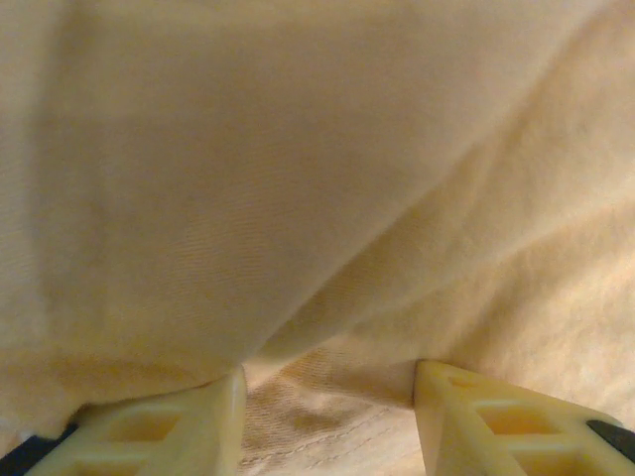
Q1. what is distance of the spot at x=107, y=294 to the camera
[cm]
A1. It's roughly 7.2 centimeters from the lens.

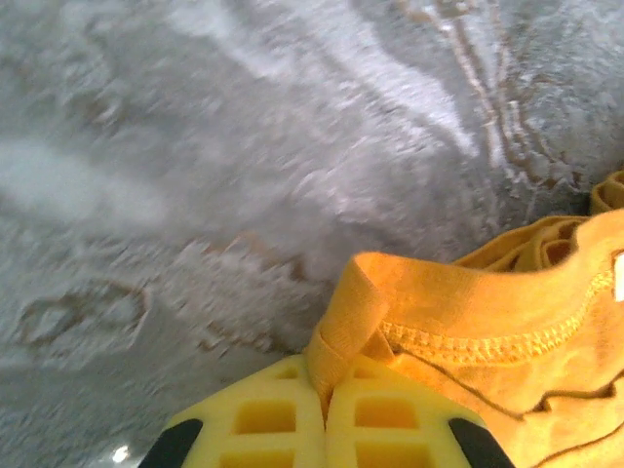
Q2. what is distance of the spot at x=115, y=230 to the camera
[cm]
A2. It's roughly 7.2 centimeters from the lens.

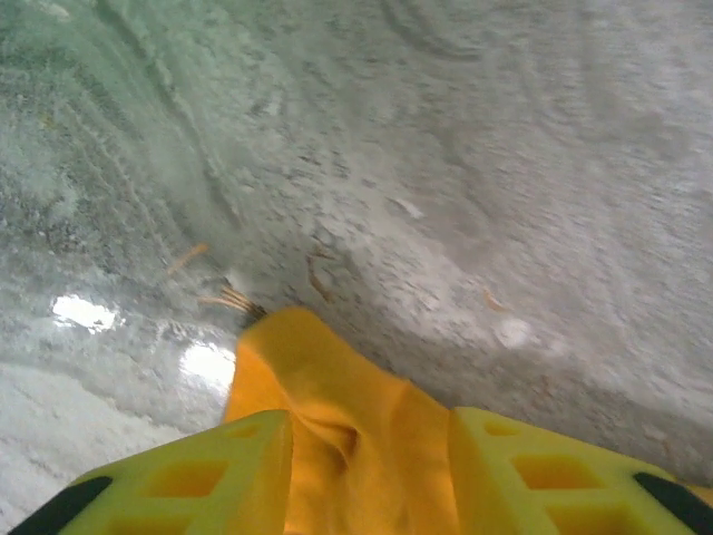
Q3. what is distance of the spot at x=298, y=289 to the camera
[cm]
A3. It's roughly 11.7 centimeters from the lens.

